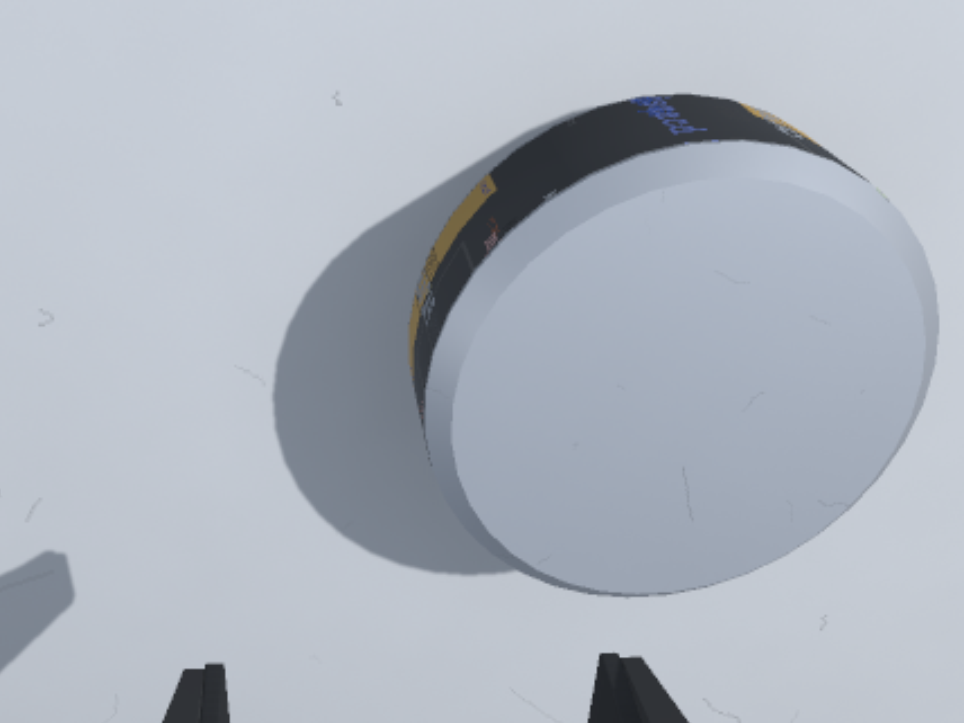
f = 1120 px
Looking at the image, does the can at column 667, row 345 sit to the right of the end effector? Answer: Yes
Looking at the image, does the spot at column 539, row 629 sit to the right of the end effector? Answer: Yes
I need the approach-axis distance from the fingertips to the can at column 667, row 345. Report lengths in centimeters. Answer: Moving straight along its axis, the tool tip reaches the level of the can at column 667, row 345 after 6.5 centimeters.
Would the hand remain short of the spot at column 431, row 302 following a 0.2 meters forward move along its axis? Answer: No
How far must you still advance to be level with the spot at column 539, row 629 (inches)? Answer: For the fingertips to be even with the spot at column 539, row 629, the arm must advance 3.8 inches.
